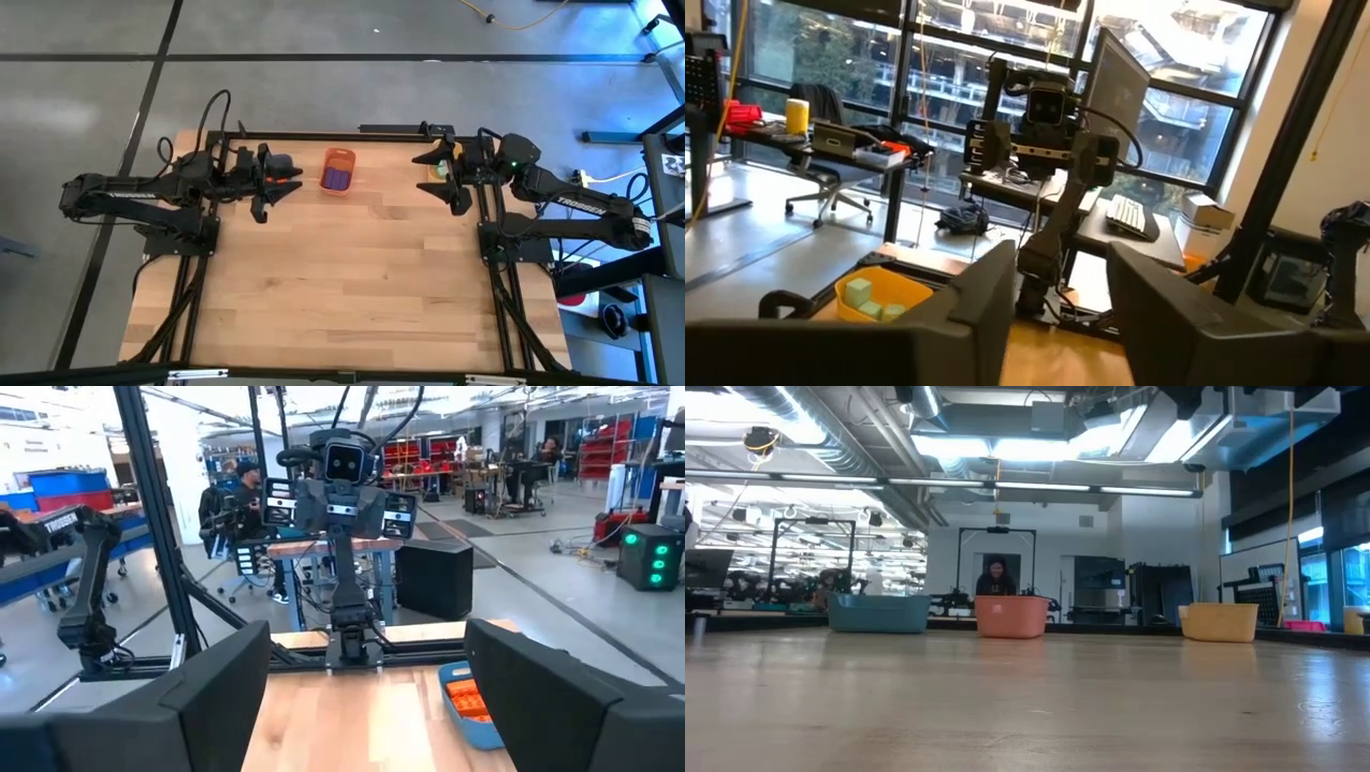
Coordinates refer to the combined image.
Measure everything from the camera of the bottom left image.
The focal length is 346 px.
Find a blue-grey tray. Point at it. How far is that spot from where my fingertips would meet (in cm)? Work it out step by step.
Where the fingertips would meet: at (374, 635), depth ≈ 10.9 cm
Blue-grey tray: at (484, 731), depth ≈ 49.5 cm
Forward = object depth - fingertip depth = 49.5 - 10.9 = 38.6 cm
Right of the fingertips ≈ 19.7 cm
Down from the fingertips ≈ 20.6 cm
Total distance = sqrt(forward^2 + right^2 + down^2) = sqrt(38.6^2 + 19.7^2 + 20.6^2) = 48.0 cm
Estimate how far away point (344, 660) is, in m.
0.746
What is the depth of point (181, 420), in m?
4.793
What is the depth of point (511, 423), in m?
5.381
